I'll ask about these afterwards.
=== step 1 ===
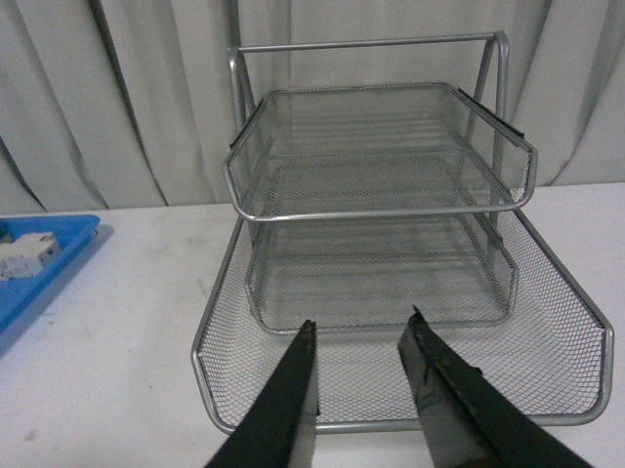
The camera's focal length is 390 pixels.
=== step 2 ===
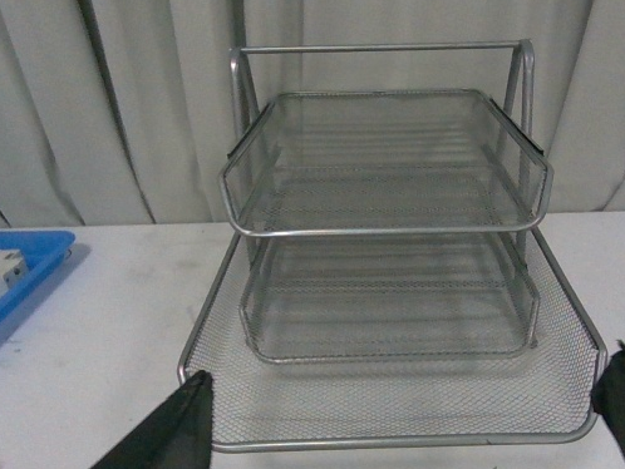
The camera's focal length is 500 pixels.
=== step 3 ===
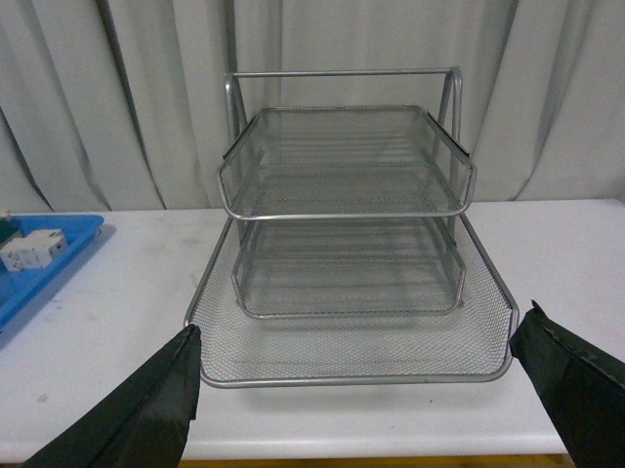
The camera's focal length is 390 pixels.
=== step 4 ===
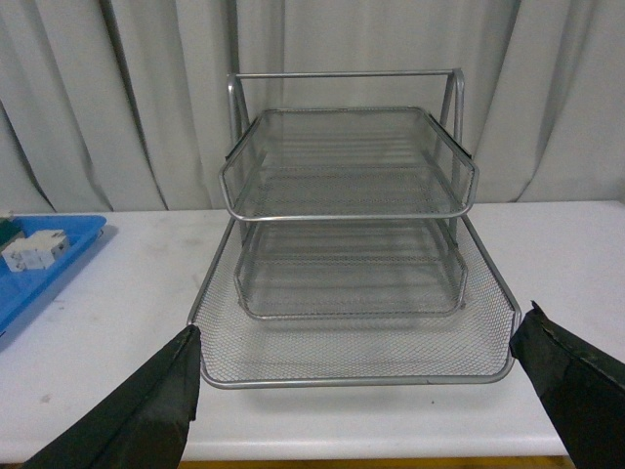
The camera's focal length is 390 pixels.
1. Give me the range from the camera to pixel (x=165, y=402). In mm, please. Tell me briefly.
It's roughly 79 mm from the lens.
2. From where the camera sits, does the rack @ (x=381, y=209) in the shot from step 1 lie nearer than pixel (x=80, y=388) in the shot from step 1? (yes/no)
yes
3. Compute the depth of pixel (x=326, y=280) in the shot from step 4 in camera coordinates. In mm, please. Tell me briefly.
555 mm or so.
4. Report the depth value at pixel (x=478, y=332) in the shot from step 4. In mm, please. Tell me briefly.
Around 327 mm.
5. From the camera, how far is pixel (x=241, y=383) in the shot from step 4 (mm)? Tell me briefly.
I'd say 293 mm.
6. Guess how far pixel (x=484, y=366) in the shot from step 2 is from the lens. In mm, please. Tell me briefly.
Somewhere near 459 mm.
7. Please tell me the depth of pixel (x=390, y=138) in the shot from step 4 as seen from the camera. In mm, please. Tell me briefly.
Looks like 648 mm.
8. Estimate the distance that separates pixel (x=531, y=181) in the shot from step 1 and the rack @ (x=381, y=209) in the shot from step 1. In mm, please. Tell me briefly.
121 mm or so.
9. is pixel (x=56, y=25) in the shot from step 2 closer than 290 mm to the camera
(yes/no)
no
